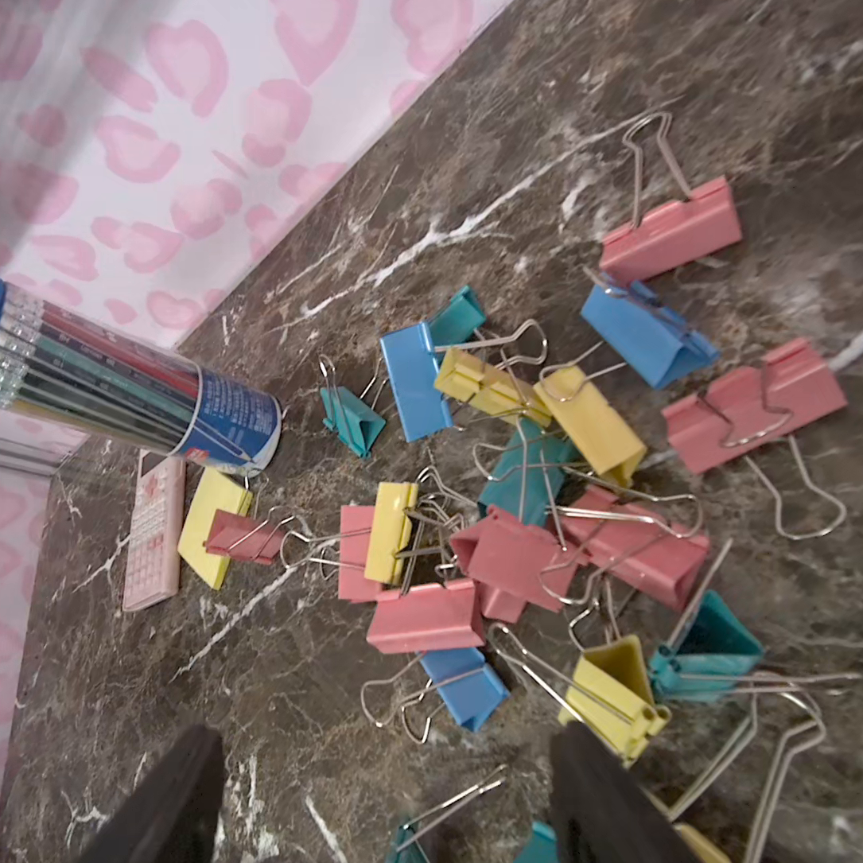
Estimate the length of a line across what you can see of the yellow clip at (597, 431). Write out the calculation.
True span ≈ 5.2 cm
Edges: (550, 375), (632, 472)
Span in pixels = √((632 − 550)² + (472 − 375)²) = 127 px
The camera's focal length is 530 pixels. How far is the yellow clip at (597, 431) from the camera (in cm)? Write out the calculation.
Depth = focal length × true span / span in pixels = 530 × 5.2 / 127 = 21.7 cm
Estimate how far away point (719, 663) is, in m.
0.152
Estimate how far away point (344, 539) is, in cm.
31.2
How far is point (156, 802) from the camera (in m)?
0.073
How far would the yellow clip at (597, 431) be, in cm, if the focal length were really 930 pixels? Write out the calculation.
Depth = focal length × true span / span in pixels = 930 × 5.2 / 127 = 38.1 cm
